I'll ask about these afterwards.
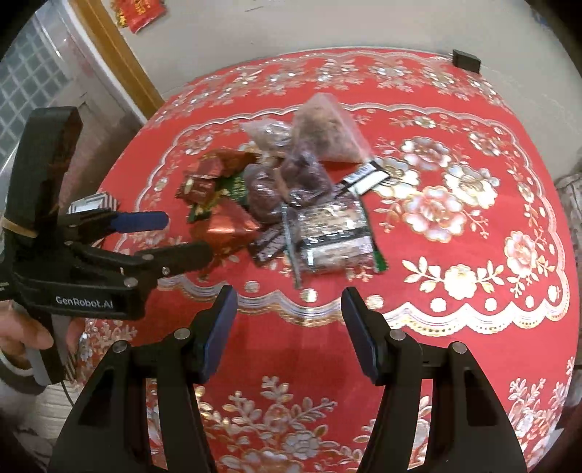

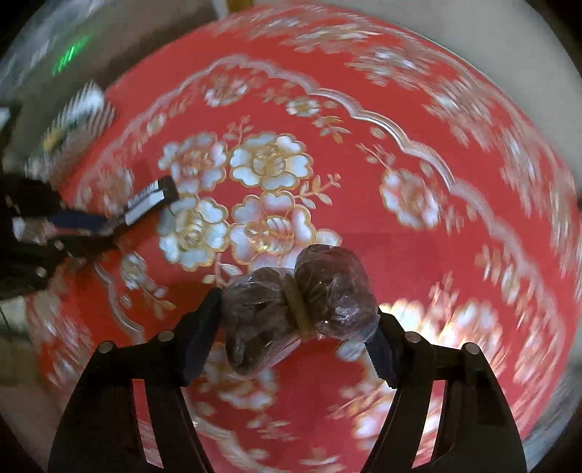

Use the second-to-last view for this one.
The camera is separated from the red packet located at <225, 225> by 6.8 inches.
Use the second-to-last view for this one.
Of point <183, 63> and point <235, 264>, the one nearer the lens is point <235, 264>.
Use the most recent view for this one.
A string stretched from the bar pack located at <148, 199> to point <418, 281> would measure 7.8 inches.
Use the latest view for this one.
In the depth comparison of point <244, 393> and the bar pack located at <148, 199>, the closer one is point <244, 393>.
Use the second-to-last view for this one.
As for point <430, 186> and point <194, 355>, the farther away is point <430, 186>.
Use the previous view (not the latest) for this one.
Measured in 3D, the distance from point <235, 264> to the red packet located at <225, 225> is 1.5 inches.
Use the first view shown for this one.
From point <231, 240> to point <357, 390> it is 5.9 inches.
